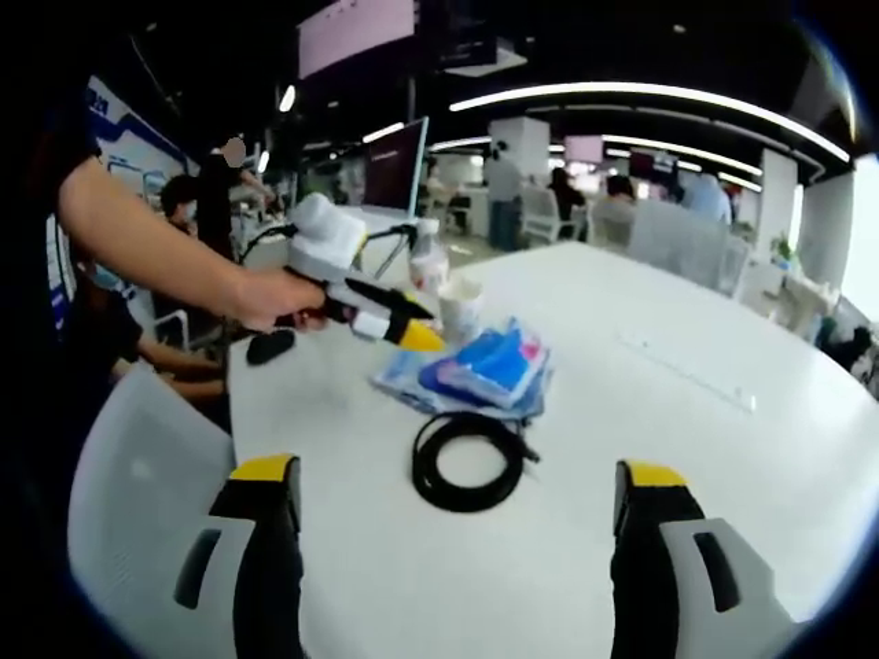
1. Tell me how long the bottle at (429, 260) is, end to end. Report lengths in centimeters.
11.9 cm
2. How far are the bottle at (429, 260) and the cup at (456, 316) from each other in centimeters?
10.3 cm
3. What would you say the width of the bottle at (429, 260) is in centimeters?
6.2 cm
